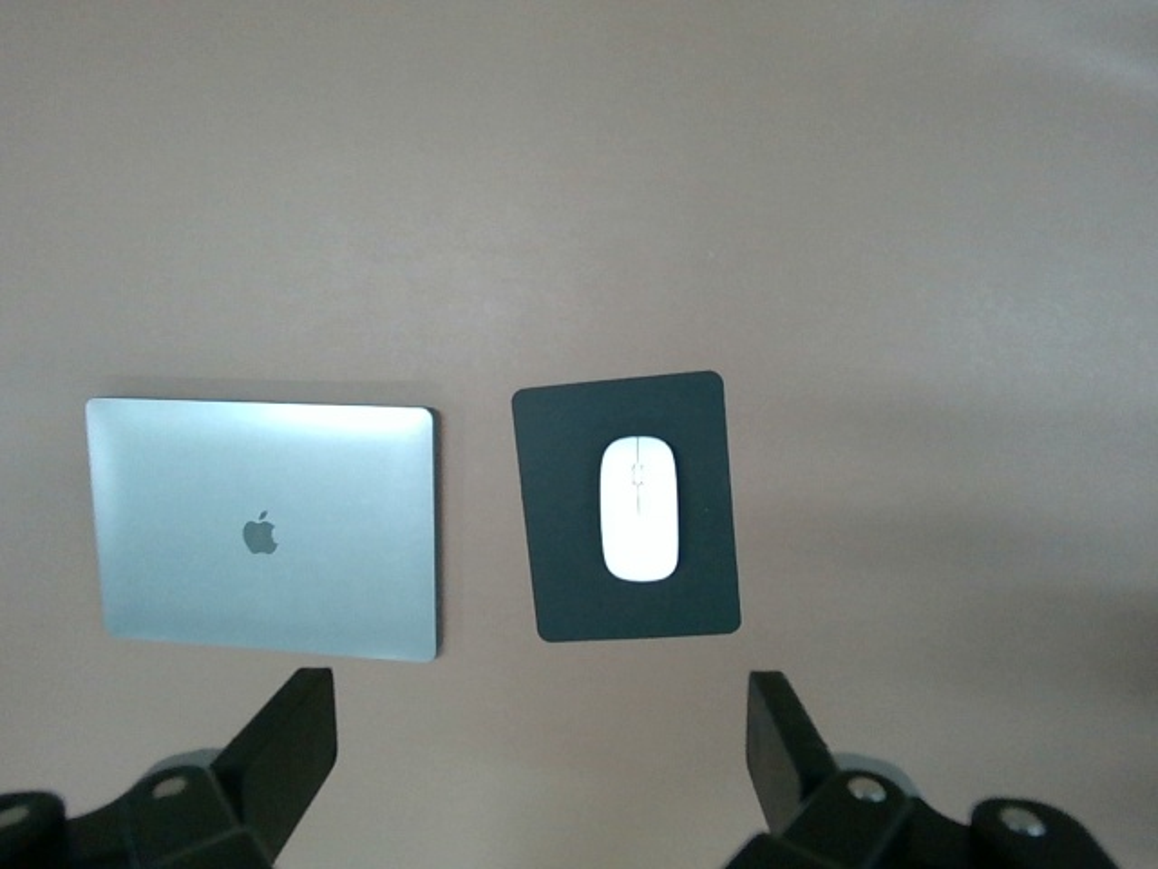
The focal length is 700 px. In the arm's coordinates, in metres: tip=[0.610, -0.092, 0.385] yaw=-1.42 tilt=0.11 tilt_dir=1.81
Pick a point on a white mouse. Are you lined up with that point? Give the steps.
White mouse: pixel (637, 471)
Spot straight below the gripper: (626, 476)
Offset right in the image ≈ 0.009 m
Offset up in the image ≈ 0.004 m
Image right, in the arm's axes = (cos(yaw), sin(yaw)) = (cos(-1.42), sin(-1.42)) = (0.150, -0.989)
Image up, in the arm's axes = (-sin(yaw), cos(yaw)) = (0.989, 0.150)
Move = offset right · image right + offset up · image up = 0.009 · (0.150, -0.989) + 0.004 · (0.989, 0.150) = (0.005, -0.008) m
Target = tip + move = (0.610, -0.092) + (0.005, -0.008) = (0.615, -0.100) m
Distance to move = √(0.005² + (-0.008)²) = 0.009 m
Lined up (within 0.02 m)? 0.009 < 0.02, so yes
